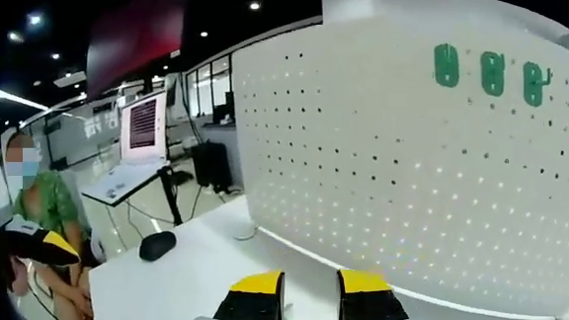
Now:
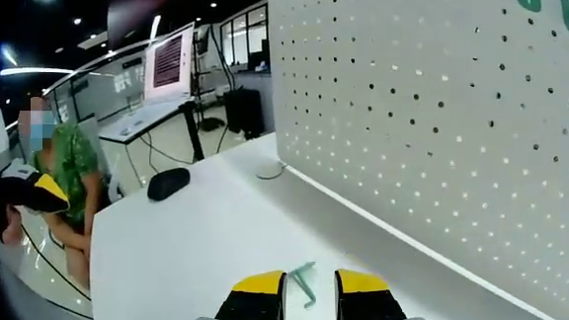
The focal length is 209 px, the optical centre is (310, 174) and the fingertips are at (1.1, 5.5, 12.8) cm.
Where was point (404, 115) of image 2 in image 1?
[366, 172]
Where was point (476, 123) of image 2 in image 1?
[427, 172]
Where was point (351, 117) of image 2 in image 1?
[318, 176]
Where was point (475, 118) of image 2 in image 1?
[426, 168]
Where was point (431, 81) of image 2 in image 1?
[385, 144]
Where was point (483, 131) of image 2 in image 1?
[432, 178]
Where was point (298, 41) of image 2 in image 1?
[269, 111]
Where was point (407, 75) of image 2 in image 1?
[365, 140]
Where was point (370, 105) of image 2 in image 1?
[337, 166]
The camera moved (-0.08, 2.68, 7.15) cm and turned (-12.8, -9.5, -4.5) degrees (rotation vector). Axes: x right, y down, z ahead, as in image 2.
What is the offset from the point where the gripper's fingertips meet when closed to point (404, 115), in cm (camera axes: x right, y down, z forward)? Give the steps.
Same point in image 1: (366, 172)
Lens distortion: too large to triangulate
Estimated depth ~ 18.9 cm
Right of the camera ~ 9.4 cm
Down from the camera ~ -5.9 cm
Offset = (right, down, depth) - fingertips = (9.4, -5.9, 18.9) - (1.1, 5.5, 12.8) = (8.3, -11.4, 6.1) cm
If I closed now, would that point be between the fingertips? no
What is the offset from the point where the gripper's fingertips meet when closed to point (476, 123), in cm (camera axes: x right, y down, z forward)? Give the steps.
Same point in image 1: (427, 172)
Lens distortion: too large to triangulate
Estimated depth ~ 13.6 cm
Right of the camera ~ 14.5 cm
Down from the camera ~ -4.4 cm
Offset = (right, down, depth) - fingertips = (14.5, -4.4, 13.6) - (1.1, 5.5, 12.8) = (13.4, -9.9, 0.8) cm
If I closed now, would that point be between the fingertips? no
